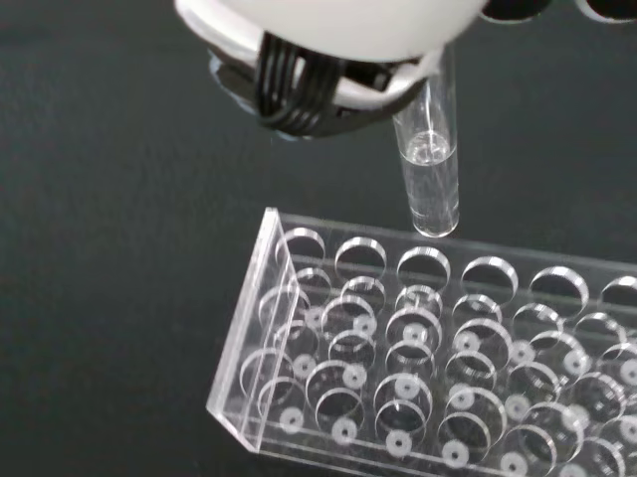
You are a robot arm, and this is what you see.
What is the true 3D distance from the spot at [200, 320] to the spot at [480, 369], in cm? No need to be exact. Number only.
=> 14
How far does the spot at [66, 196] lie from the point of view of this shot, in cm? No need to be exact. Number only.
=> 35
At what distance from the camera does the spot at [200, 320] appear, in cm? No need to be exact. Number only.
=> 31
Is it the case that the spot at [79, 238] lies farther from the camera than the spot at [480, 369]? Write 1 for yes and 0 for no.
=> 1
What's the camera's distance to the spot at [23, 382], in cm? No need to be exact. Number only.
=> 30
